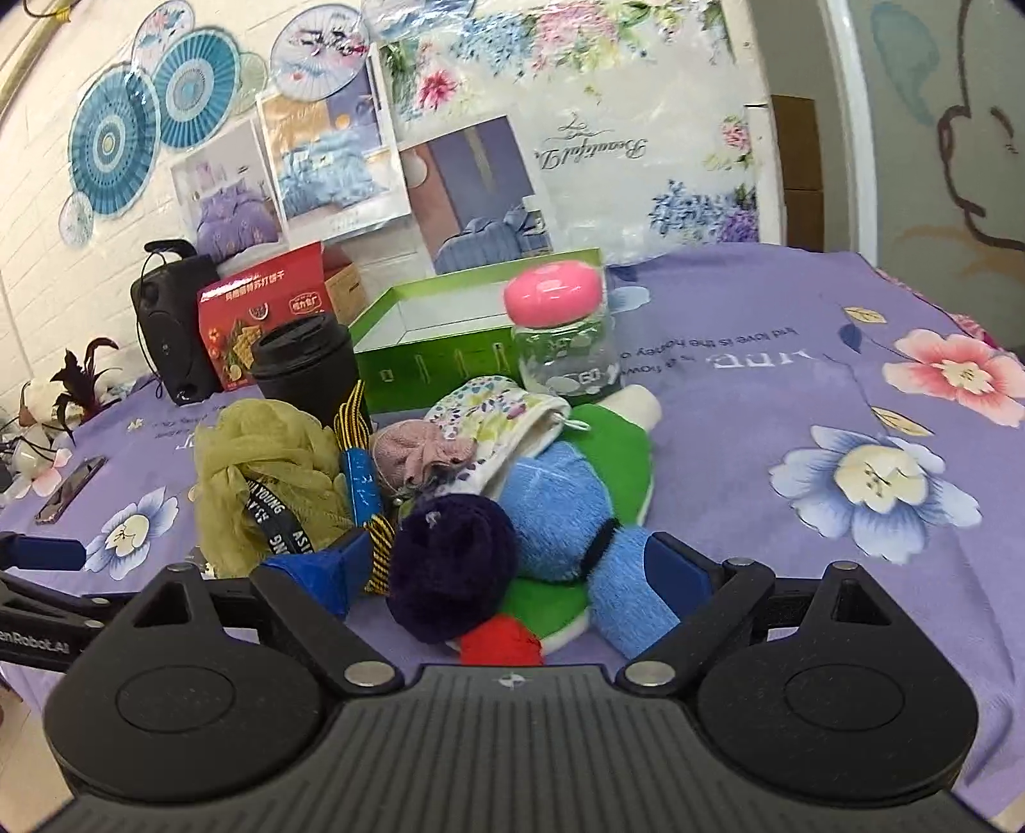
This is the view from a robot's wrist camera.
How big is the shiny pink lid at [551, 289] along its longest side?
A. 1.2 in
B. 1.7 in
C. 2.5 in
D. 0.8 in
C

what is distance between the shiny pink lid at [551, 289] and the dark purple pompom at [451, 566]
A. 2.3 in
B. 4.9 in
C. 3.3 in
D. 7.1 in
D

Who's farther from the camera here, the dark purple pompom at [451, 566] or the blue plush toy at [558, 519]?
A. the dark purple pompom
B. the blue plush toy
B

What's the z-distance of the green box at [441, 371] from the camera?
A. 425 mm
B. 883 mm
A

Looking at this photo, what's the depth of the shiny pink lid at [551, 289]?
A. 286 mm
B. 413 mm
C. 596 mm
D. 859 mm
A

